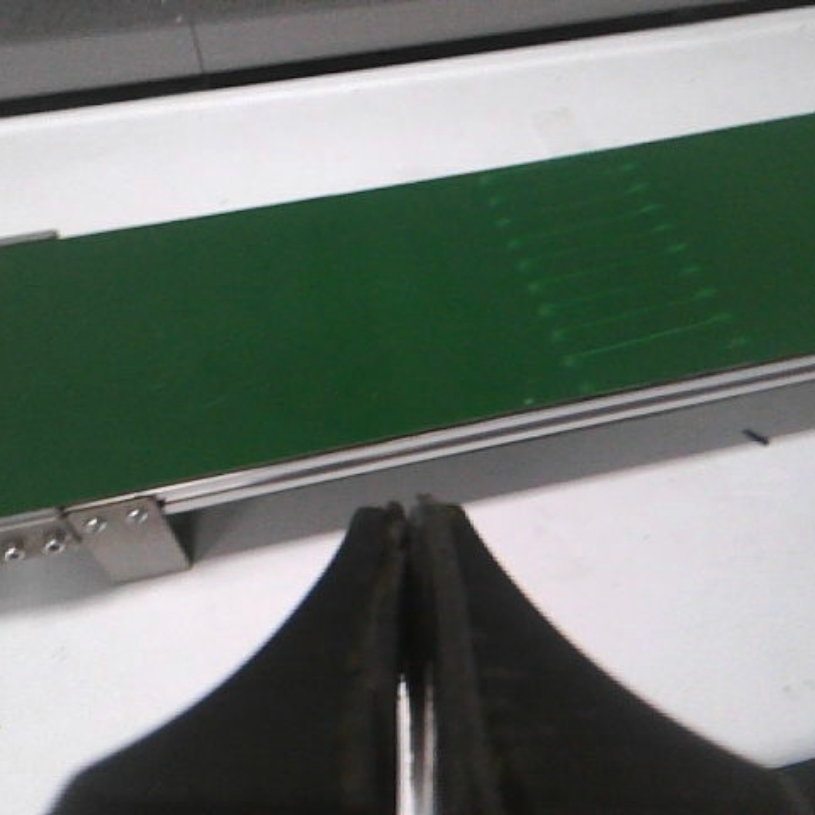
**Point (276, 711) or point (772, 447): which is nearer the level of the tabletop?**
point (772, 447)

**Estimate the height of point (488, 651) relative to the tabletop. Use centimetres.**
27.4

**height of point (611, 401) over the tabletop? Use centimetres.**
6.4

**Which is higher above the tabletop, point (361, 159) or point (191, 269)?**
point (191, 269)

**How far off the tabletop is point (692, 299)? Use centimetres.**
6.7

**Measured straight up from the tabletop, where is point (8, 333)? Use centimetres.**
6.6

